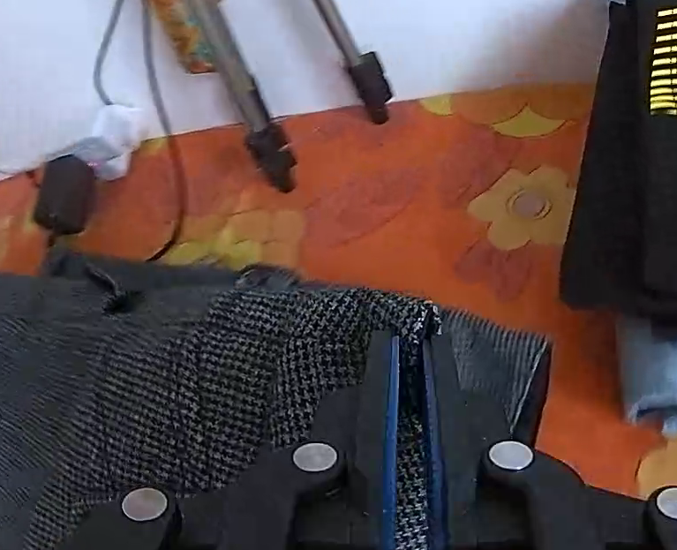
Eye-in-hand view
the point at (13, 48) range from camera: 0.473 m
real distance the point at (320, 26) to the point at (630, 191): 0.253 m
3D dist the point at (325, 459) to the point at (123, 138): 0.458 m
